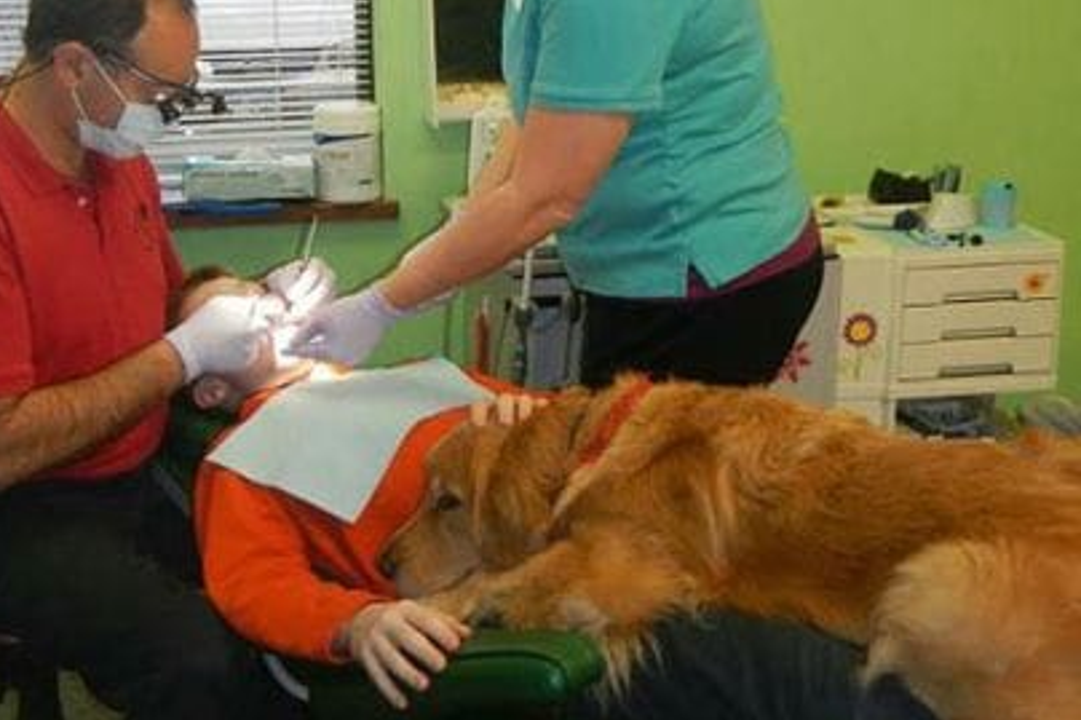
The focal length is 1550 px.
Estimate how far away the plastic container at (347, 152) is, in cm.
305.9
